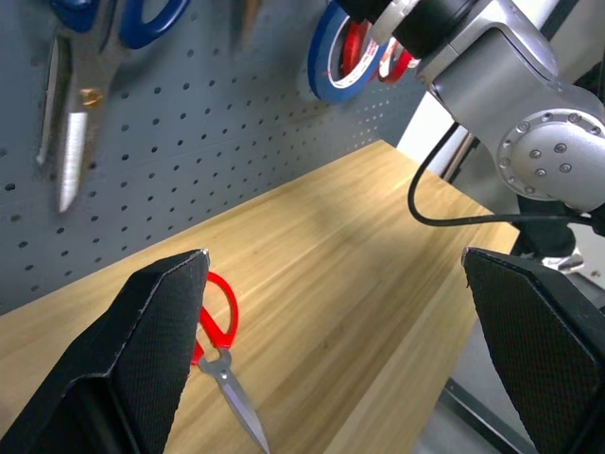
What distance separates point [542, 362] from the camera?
I'd estimate 2.8 inches.
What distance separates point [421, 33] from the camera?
I'd estimate 8.2 inches.
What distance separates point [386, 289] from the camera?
I'd estimate 15.9 inches.
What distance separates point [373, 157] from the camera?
I'd estimate 24.4 inches.
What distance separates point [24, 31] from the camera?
I'd estimate 7.1 inches.
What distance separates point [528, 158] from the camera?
I'd estimate 8.2 inches.
